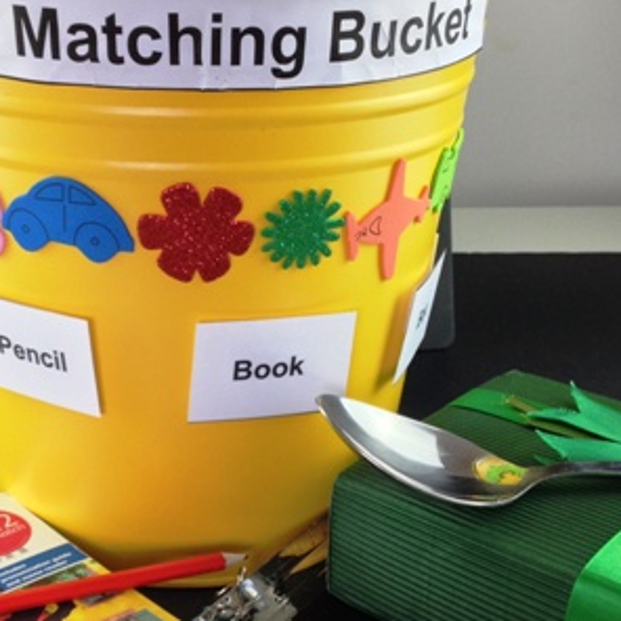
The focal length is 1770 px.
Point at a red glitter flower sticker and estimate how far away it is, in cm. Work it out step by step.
Position in the image: (196, 231)
Edge pixels: (139, 236), (254, 229)
Span in pixels = sqrt((254 - 139)^2 + (236 - 229)^2) = 115 px
Real span: about 4.9 cm
Distance = focal length * real span / span in pixels = 1770 * 4.9 / 115 = 75.4 cm
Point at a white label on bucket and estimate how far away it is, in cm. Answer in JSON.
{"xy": [217, 36], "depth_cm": 71.6}
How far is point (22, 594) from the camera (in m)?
0.775
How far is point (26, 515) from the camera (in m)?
0.849
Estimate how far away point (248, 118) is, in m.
0.737
